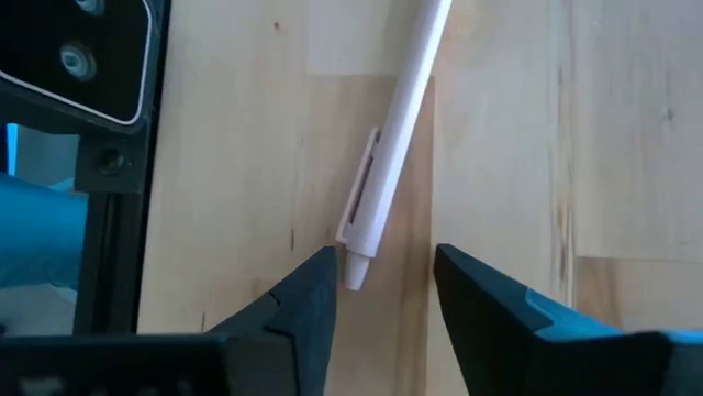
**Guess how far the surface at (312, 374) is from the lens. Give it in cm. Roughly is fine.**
I'd estimate 7 cm.

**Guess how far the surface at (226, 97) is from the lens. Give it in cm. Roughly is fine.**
I'd estimate 12 cm.

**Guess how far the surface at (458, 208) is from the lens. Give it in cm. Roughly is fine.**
I'd estimate 11 cm.

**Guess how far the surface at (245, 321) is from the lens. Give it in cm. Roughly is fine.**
I'd estimate 6 cm.

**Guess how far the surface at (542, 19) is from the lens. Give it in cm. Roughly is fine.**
I'd estimate 11 cm.

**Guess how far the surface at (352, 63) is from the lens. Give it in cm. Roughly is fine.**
I'd estimate 11 cm.

